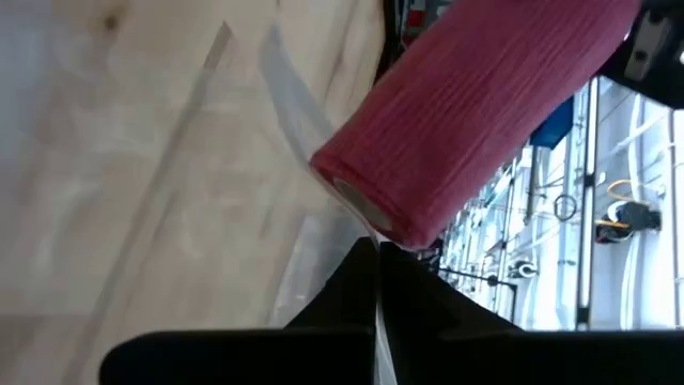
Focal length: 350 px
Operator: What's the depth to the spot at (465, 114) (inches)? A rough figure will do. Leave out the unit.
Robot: 4
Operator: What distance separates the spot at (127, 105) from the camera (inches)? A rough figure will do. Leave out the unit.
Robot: 6
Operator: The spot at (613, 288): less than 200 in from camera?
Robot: yes
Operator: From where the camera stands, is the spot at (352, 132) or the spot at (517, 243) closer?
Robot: spot at (352, 132)
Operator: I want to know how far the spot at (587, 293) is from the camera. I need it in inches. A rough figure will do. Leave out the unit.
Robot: 126
